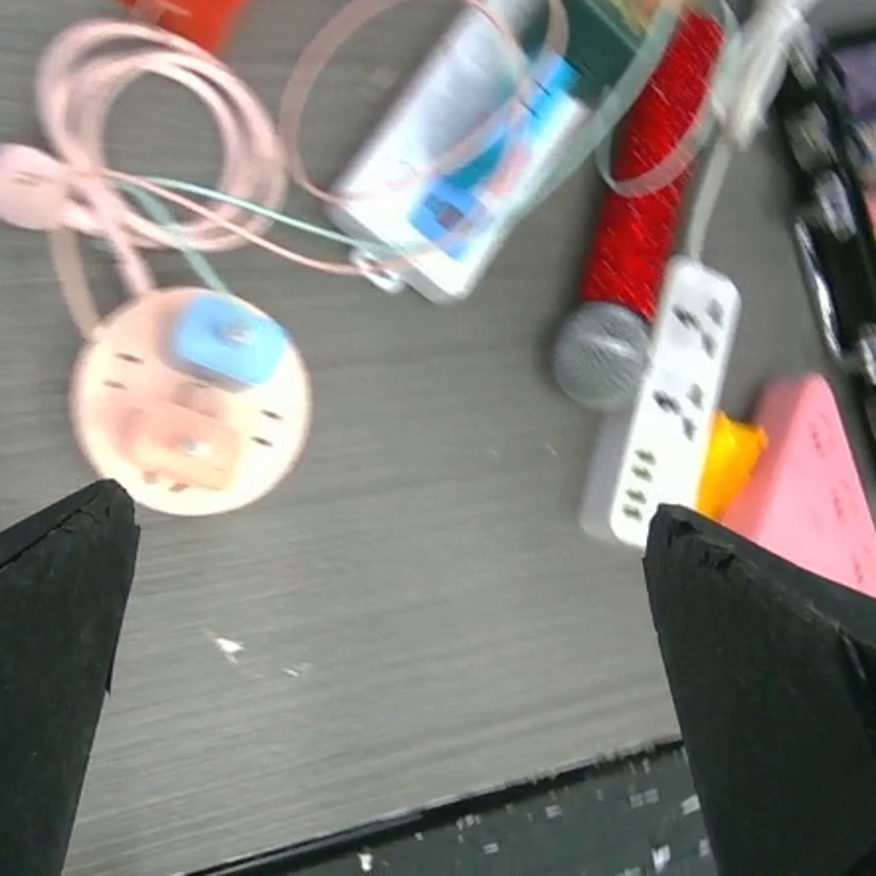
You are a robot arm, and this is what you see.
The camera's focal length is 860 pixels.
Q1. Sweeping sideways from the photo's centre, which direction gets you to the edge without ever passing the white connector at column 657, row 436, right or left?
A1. Left.

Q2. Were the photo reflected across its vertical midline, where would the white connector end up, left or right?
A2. Left.

